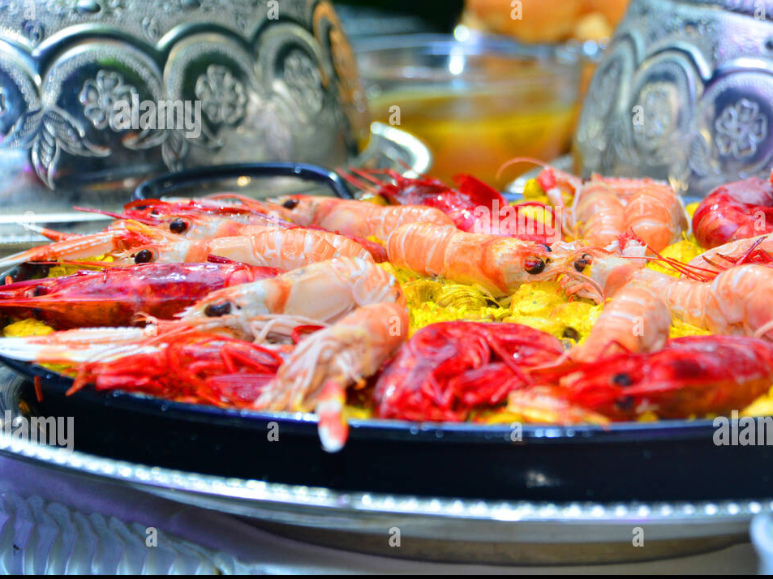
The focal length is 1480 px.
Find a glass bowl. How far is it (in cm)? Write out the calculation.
Position in the image: (474, 97)
Edges: (359, 72), (574, 119)
Apparent size = sqrt((574 - 359)**2 + (119 - 72)**2) = 220 px
Actual size ~ 16.7 cm
Distance from the camera = focal length * actual size / apparent size = 1480 * 16.7 / 220 = 112.3 cm
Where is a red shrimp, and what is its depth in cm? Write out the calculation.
Position in the image: (461, 370)
Edges: (372, 397), (558, 340)
Apparent size = sqrt((558 - 372)**2 + (397 - 340)**2) = 195 px
Actual size ~ 8.6 cm
Distance from the camera = focal length * actual size / apparent size = 1480 * 8.6 / 195 = 65.3 cm
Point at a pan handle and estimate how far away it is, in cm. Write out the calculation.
Position in the image: (240, 169)
Edges: (137, 186), (339, 176)
Apparent size = sqrt((339 - 137)**2 + (186 - 176)**2) = 202 px
Actual size ~ 11.6 cm
Distance from the camera = focal length * actual size / apparent size = 1480 * 11.6 / 202 = 85.0 cm
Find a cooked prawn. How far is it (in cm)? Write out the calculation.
Position in the image: (295, 297)
Edges: (181, 320), (394, 280)
Apparent size = sqrt((394 - 181)**2 + (320 - 280)**2) = 217 px
Actual size ~ 10.2 cm
Distance from the camera = focal length * actual size / apparent size = 1480 * 10.2 / 217 = 69.6 cm
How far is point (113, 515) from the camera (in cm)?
67.1
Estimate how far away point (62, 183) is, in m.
0.849
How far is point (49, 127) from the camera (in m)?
0.841
